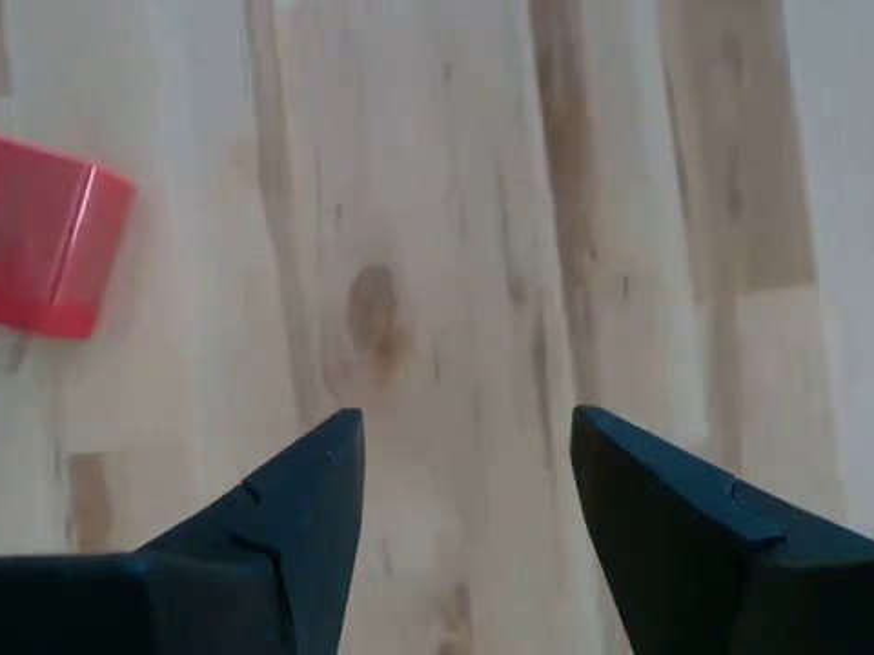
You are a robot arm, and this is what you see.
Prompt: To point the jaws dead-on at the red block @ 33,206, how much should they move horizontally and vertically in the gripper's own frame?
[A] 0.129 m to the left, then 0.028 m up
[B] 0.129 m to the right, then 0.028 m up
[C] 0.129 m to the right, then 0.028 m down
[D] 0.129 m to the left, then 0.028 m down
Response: A

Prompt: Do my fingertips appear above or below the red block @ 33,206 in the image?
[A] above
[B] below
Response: B

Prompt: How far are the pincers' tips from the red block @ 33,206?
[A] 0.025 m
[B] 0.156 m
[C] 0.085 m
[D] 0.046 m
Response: B

